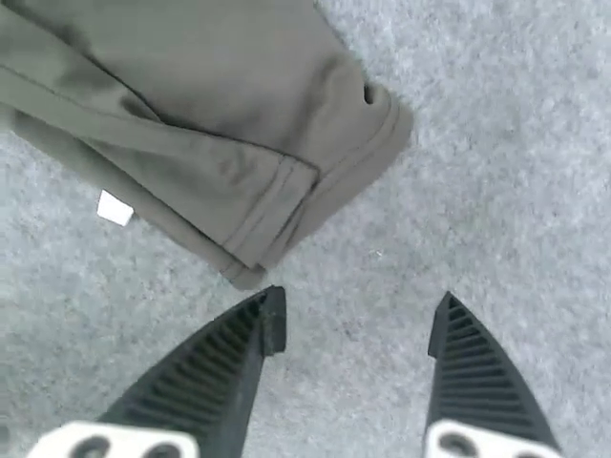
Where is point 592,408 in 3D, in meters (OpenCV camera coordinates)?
(0.223, 0.144, 0.345)

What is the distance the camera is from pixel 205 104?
0.212m

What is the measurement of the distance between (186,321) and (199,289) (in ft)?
0.065

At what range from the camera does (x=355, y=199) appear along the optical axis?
24.4cm

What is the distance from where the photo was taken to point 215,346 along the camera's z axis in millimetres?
103

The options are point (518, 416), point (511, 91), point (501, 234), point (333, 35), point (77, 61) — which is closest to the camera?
point (518, 416)

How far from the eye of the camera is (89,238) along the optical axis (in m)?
0.216

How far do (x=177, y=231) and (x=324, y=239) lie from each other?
81 mm

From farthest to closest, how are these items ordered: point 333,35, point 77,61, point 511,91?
point 511,91 → point 333,35 → point 77,61

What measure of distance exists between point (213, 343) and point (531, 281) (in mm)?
256

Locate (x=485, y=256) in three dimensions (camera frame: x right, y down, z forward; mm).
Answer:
(110, 17, 279)

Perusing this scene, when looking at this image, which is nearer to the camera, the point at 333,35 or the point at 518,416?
the point at 518,416

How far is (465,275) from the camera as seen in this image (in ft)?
0.912

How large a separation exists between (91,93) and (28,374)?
146mm

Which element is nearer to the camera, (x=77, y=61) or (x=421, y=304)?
(x=77, y=61)

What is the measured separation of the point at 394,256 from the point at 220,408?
0.189 meters

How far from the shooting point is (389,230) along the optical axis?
25.5 centimetres

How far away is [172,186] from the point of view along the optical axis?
219 millimetres

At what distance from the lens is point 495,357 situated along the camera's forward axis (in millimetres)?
99

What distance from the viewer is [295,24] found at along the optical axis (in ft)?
0.694

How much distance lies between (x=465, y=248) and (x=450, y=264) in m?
0.014

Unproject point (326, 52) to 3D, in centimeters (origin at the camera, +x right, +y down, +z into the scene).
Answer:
(0.6, -9.0, 21.9)

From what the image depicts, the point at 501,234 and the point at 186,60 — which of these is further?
the point at 501,234
